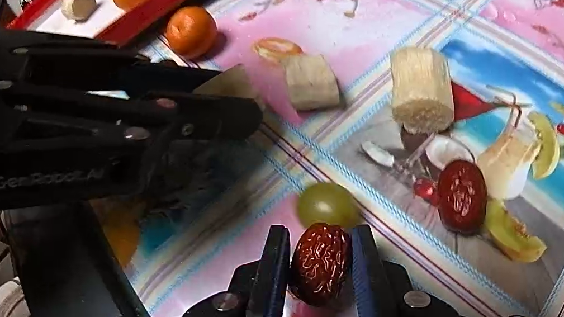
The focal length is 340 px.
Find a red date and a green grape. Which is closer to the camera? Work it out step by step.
Red date: at (321, 264), depth ~ 10.9 cm
Green grape: at (328, 203), depth ~ 13.0 cm
Depths: 10.9 < 13.0
Answer: red date
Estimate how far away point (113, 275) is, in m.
0.144
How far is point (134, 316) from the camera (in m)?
0.132
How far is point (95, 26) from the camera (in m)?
0.252
